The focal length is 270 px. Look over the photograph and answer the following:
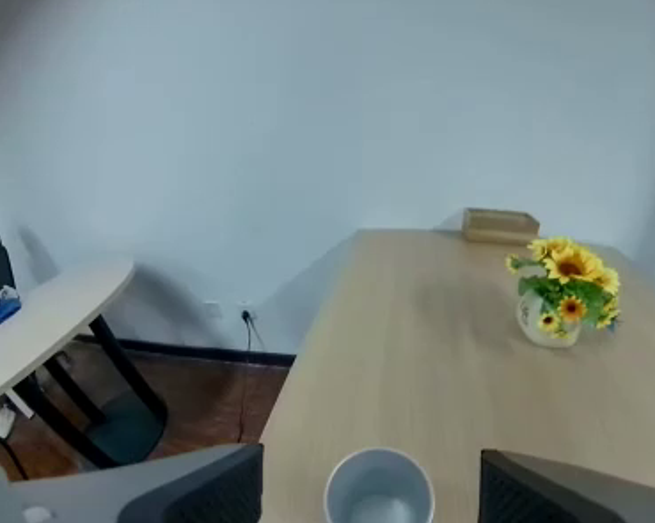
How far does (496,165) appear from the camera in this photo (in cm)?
75.3

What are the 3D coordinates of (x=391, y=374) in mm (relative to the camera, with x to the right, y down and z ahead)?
(90, 161, 350)

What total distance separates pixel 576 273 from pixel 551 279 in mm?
45

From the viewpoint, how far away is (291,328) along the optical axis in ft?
4.129

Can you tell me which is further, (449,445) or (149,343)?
(149,343)

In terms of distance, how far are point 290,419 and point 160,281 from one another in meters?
1.339

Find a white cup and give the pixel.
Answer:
[380,502]

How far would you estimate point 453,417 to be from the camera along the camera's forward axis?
269 mm

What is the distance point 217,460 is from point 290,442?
263mm

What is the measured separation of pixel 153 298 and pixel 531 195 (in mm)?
1838

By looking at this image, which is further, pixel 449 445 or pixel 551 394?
pixel 551 394

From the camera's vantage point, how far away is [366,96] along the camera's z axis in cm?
78.2

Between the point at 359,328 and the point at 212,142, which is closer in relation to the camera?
the point at 359,328

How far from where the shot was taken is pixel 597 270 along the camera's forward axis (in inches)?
10.99

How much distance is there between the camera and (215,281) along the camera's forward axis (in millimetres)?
1247

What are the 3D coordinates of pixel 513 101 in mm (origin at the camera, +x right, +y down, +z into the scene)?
(526, -506, 659)

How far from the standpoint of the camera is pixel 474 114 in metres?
0.713

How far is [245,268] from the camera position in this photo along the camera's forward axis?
117.1 cm
